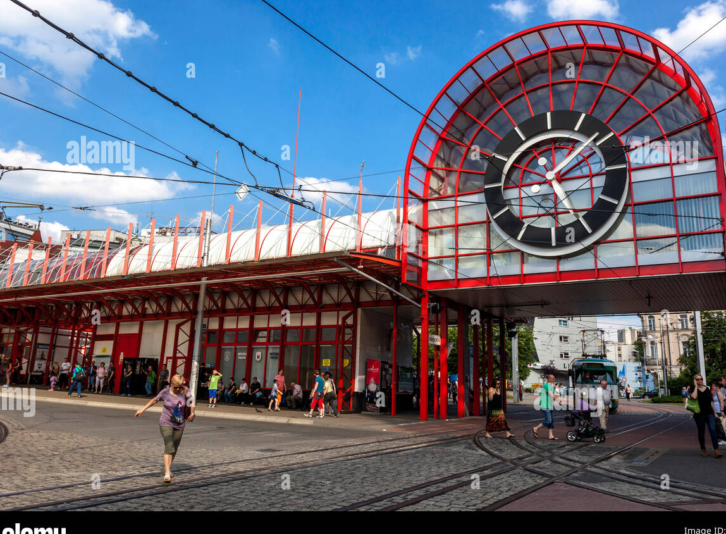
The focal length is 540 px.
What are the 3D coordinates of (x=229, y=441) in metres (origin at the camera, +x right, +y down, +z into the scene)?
(-3.42, 4.48, 13.92)

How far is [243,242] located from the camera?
32511 mm

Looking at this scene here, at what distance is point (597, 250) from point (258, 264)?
561 inches

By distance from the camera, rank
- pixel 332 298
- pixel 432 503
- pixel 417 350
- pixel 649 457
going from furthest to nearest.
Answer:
1. pixel 417 350
2. pixel 332 298
3. pixel 649 457
4. pixel 432 503

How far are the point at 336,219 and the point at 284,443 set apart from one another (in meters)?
14.9

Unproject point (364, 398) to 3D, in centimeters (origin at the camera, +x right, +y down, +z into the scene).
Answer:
(9, 660, 2707)

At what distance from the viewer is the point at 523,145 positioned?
22914 mm

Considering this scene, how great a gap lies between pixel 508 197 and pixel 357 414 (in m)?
12.4

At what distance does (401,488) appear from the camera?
8.10 metres

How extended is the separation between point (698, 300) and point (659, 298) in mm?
1863

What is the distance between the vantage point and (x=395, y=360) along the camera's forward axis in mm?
26773

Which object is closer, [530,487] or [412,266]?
[530,487]

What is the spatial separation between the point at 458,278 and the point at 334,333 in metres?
7.91

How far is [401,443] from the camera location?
47.7 feet

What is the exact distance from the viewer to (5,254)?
2226 inches

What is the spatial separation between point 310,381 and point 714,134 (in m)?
21.1

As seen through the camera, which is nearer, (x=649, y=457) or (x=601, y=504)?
(x=601, y=504)

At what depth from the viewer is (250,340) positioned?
1219 inches

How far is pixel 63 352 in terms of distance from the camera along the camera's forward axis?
144ft

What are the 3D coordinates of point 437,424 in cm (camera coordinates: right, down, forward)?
(302, 632, 2152)

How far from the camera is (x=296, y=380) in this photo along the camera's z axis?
2891 centimetres

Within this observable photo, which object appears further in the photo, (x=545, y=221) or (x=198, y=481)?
(x=545, y=221)

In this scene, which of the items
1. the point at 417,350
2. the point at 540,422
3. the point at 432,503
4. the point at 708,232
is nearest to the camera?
the point at 432,503
